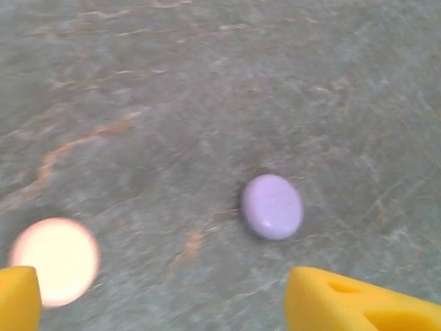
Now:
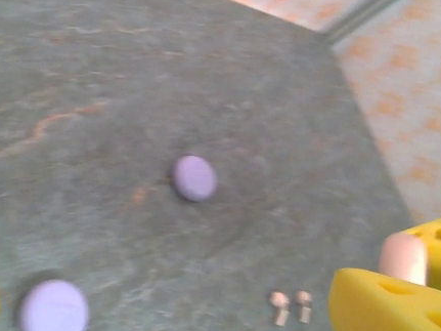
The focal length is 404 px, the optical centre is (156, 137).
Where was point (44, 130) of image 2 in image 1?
[53, 168]
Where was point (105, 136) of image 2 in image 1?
[142, 162]
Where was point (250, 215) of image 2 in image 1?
[356, 246]
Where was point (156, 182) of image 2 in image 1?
[217, 219]
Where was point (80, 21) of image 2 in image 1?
[100, 2]
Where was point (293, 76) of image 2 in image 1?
[401, 31]
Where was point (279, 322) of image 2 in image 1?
out of view
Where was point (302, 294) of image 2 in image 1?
out of view
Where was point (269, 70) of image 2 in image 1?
[368, 28]
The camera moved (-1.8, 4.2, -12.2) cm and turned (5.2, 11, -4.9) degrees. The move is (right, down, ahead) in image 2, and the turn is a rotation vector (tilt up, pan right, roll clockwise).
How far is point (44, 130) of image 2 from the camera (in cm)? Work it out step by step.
Same point in image 1: (53, 168)
Lens distortion: small
Without the rotation = (53, 168) rotated by (-5.2, -11, 4.9) degrees = (-41, 196)
Parallax in x = -41 − 44 = -85 px
Pixels from centre = -41 − 156 = -197 px
Depth = (focal length × move right − pixels from centre × move ahead) ÷ parallax = (404 × (-1.8) − (-197) × (-12.2)) ÷ (-85) = (-727.2 − 2403.4) ÷ (-85) = -3130.6 ÷ (-85) = 36.8 cm
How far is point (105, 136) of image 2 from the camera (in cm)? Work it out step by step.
Same point in image 1: (142, 162)
Lens distortion: small
Without the rotation = (142, 162) rotated by (-5.2, -11, 4.9) degrees = (59, 196)
Parallax in y = 196 − 136 = 60 px
Pixels from centre = 196 − 137 = 59 px
Depth = (focal length × move down − pixels from centre × move ahead) ÷ parallax = (404 × 4.2 − 59 × (-12.2)) ÷ 60 = (1696.8 − (-719.8)) ÷ 60 = 2416.6 ÷ 60 = 40.3 cm
